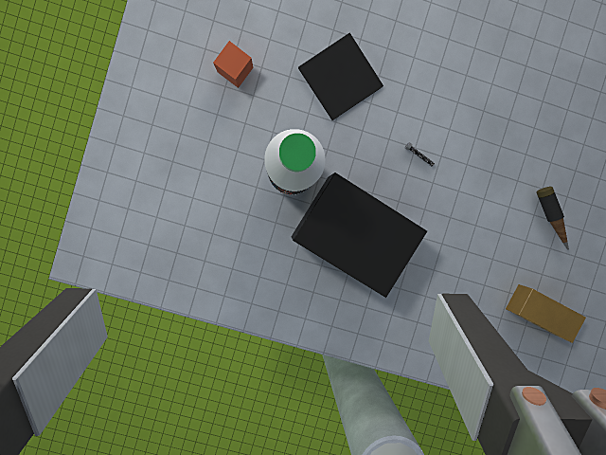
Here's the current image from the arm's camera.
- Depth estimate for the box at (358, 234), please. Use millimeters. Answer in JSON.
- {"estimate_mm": 421}
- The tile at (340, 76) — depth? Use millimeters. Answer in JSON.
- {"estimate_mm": 470}
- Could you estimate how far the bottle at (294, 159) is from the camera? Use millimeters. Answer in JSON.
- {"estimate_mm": 308}
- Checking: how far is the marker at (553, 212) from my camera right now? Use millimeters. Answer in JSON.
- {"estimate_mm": 482}
